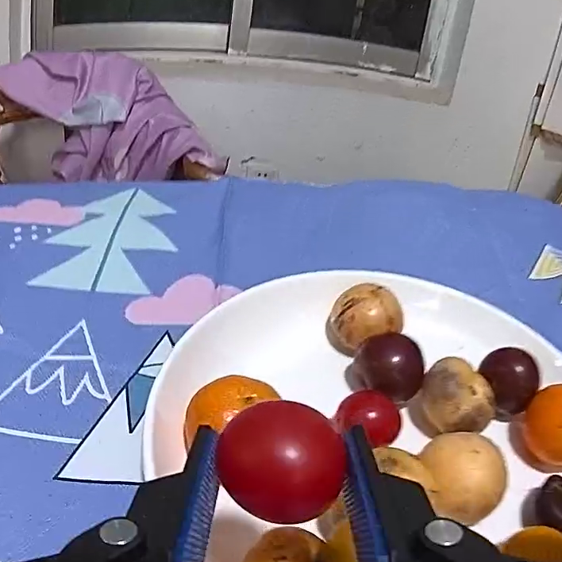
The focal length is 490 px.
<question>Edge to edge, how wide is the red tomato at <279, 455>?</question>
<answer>I'd estimate 1.2 inches.</answer>
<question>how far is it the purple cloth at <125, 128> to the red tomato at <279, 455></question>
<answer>Roughly 34.3 inches in a straight line.</answer>
